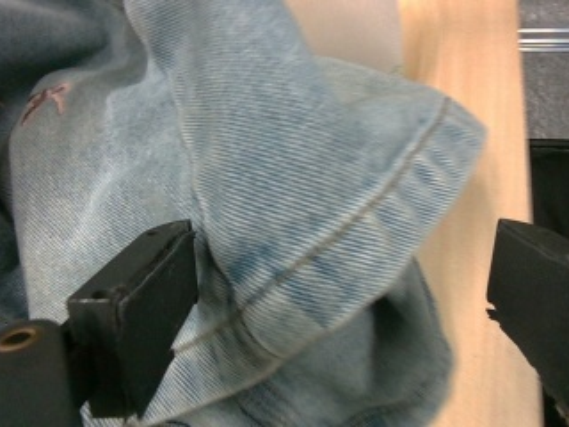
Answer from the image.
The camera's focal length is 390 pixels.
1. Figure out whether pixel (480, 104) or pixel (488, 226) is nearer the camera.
The closer one is pixel (488, 226).
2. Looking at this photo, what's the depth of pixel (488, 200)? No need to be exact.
Its depth is about 7 in.
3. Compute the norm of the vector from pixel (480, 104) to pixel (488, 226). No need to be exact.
I'd say 3 in.
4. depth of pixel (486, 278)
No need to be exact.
It's about 6 in away.
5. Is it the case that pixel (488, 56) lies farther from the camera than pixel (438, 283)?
yes
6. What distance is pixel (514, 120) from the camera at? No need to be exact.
Approximately 7 in.
